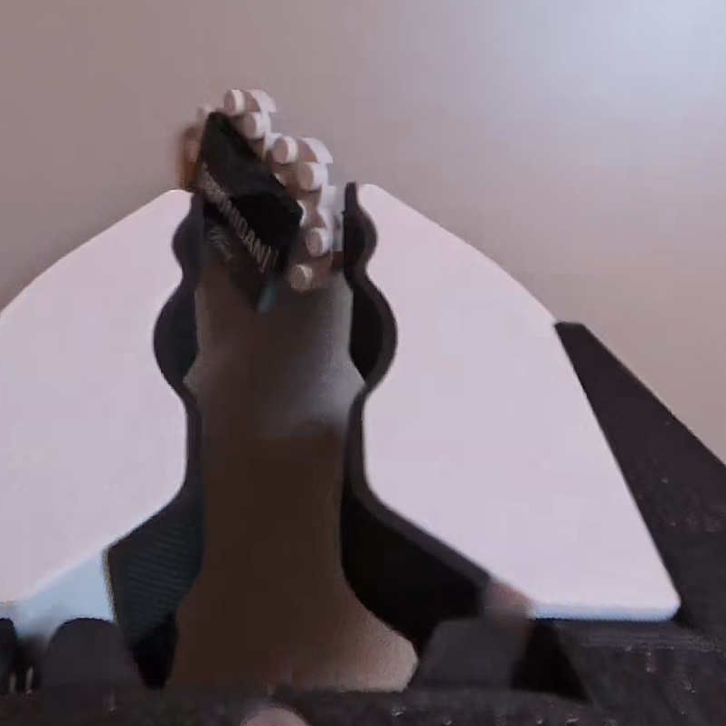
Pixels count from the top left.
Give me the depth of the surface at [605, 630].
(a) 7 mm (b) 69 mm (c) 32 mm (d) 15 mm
b
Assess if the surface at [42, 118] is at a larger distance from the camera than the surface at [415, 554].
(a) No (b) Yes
b
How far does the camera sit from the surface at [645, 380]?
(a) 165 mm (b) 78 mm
a
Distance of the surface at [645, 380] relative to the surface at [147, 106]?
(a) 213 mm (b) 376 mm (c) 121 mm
c
